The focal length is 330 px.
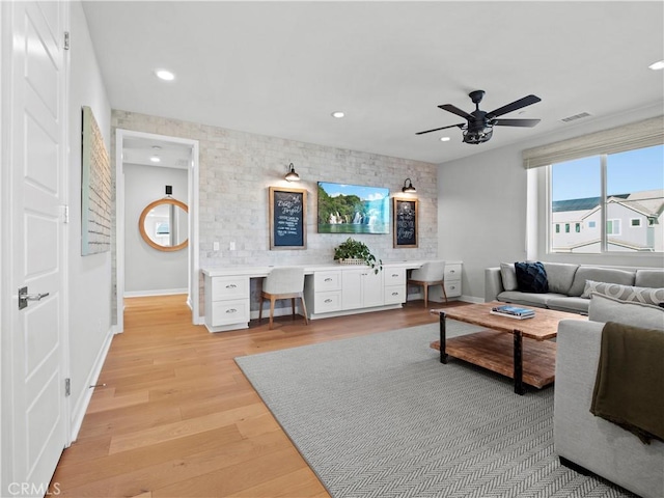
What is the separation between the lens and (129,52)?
273 cm

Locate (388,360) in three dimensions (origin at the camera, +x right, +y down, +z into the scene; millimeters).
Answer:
(516, 1018, 3057)

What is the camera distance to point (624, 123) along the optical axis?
4020 mm

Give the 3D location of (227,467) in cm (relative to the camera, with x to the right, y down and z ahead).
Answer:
(-50, 105, 161)

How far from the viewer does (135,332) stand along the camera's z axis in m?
4.02

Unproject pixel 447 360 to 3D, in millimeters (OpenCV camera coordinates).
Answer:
(1046, 1008, 3027)

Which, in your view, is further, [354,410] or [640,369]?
[354,410]

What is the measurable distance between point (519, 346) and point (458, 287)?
3833 millimetres

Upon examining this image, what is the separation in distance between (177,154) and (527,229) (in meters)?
5.73

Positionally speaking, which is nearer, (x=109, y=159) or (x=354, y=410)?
(x=354, y=410)

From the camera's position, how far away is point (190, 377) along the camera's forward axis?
8.87ft

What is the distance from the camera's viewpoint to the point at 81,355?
2.17 meters

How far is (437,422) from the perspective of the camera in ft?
6.55

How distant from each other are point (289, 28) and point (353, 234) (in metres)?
3.54

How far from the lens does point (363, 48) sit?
2.69 m

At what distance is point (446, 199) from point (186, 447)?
5.92 metres

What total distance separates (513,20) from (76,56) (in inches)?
114

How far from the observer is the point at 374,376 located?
8.87 feet

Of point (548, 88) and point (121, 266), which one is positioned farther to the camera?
point (121, 266)

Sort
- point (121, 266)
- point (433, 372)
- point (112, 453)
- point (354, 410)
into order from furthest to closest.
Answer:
point (121, 266)
point (433, 372)
point (354, 410)
point (112, 453)

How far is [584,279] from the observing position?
13.6 ft

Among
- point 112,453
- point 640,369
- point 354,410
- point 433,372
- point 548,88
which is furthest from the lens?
point 548,88

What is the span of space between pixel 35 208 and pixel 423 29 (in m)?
2.59
